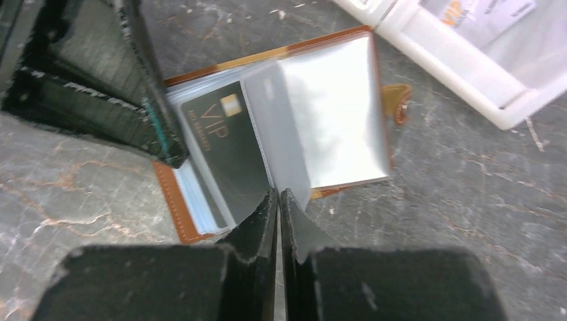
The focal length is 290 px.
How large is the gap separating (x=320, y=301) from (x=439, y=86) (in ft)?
0.831

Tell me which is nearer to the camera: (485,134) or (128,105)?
(128,105)

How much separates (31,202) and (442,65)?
11.47 inches

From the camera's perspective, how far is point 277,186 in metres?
0.149

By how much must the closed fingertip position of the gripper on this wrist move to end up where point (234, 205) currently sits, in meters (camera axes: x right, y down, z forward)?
(-0.028, 0.011, 0.030)

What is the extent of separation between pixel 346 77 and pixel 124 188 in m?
0.159

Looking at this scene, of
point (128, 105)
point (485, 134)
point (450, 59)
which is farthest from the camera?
point (485, 134)

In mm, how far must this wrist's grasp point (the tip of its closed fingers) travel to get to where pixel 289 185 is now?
8

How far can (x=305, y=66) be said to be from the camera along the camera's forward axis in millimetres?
154

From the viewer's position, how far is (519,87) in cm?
19.3

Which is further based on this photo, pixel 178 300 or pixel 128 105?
pixel 128 105

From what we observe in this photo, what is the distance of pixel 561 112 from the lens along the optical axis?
24.6 centimetres

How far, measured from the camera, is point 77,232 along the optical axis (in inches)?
7.32

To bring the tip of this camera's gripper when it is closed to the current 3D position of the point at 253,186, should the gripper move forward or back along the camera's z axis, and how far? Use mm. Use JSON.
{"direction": "forward", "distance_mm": 25}

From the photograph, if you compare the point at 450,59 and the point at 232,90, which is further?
the point at 450,59

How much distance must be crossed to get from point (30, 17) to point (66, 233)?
0.139m

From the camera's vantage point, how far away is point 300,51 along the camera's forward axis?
15.4cm

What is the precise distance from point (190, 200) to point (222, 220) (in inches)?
0.92

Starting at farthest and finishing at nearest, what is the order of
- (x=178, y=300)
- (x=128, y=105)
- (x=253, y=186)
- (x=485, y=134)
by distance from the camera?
(x=485, y=134) > (x=253, y=186) > (x=128, y=105) > (x=178, y=300)

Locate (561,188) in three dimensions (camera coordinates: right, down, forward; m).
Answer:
(0.227, 0.022, 0.233)

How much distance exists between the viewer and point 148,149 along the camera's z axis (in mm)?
151

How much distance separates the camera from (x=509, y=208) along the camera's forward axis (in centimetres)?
22.4

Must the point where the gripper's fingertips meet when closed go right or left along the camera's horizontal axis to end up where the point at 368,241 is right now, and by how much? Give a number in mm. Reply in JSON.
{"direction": "right", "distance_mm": 64}

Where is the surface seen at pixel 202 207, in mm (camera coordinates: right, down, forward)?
(-50, 29, 181)

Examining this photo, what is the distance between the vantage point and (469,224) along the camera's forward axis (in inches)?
8.59

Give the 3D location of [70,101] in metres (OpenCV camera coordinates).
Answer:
(-0.093, -0.026, 0.126)

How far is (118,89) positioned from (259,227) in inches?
3.75
